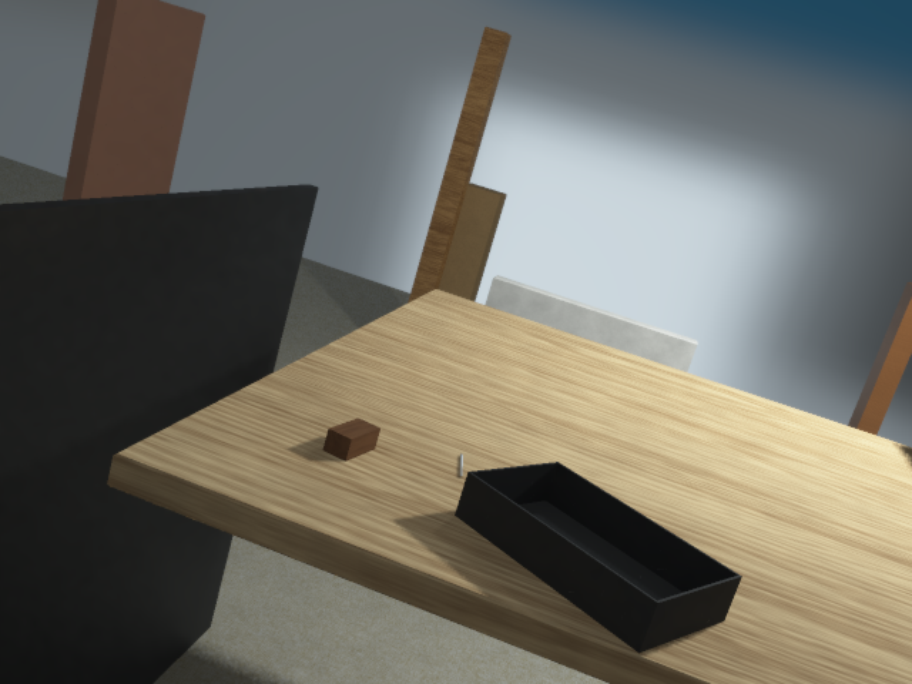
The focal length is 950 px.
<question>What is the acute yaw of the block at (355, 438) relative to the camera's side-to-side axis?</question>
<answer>Approx. 64°.</answer>
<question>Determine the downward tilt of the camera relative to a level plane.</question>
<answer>Approx. 14°.</answer>
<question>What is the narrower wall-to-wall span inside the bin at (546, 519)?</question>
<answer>Approx. 11.9 centimeters.</answer>
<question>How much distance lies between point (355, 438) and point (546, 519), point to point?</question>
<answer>Approx. 19.1 centimeters.</answer>
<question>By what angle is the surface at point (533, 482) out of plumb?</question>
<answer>Approx. 0°.</answer>
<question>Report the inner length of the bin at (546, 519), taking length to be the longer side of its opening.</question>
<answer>Approx. 20.2 centimeters.</answer>
